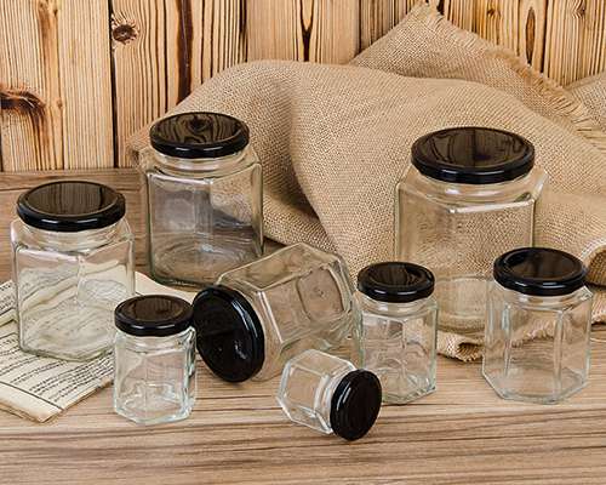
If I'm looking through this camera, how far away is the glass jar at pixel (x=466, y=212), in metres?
1.46m
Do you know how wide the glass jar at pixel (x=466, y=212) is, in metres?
0.09m
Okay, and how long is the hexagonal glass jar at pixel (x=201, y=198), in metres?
0.13m
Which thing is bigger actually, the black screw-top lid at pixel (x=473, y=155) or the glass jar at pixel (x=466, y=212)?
the glass jar
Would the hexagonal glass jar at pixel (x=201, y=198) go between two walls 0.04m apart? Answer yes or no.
no
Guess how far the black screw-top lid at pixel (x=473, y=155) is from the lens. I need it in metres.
1.45m
